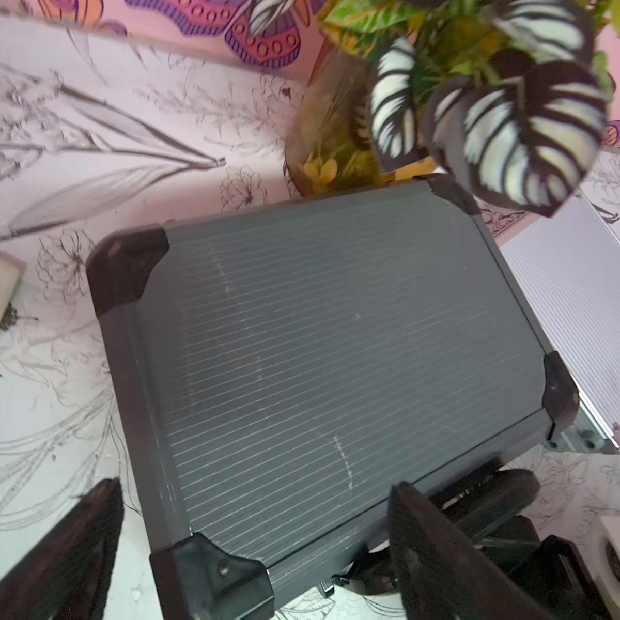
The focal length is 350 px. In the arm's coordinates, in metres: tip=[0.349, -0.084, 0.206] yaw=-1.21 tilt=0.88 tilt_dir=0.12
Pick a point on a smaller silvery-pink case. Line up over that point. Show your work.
Smaller silvery-pink case: at (593, 322)
Spot straight below the gripper: (208, 477)
Offset right in the image ≈ 0.396 m
Offset up in the image ≈ 0.124 m
Image right, in the arm's axes = (cos(yaw), sin(yaw)) = (cos(-1.21), sin(-1.21)) = (0.353, -0.936)
Image up, in the arm's axes = (-sin(yaw), cos(yaw)) = (0.936, 0.353)
Move = offset right × image right + offset up × image up = 0.396 × (0.353, -0.936) + 0.124 × (0.936, 0.353) = (0.256, -0.327) m
Target = tip + move = (0.349, -0.084) + (0.256, -0.327) = (0.605, -0.411) m
Distance to move = √(0.256² + (-0.327)²) = 0.415 m
Lined up before the move (within 0.02 m)? 0.415 ≥ 0.02, so no
